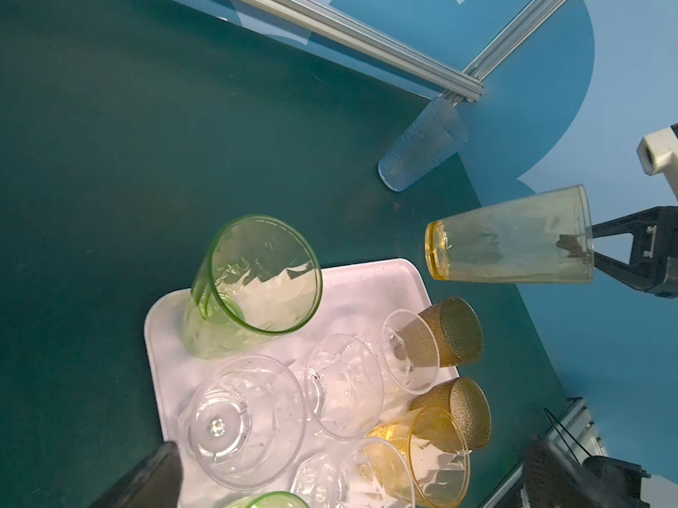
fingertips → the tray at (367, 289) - 372 millimetres
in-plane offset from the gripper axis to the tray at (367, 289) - right: 20 millimetres / down: 170 millimetres
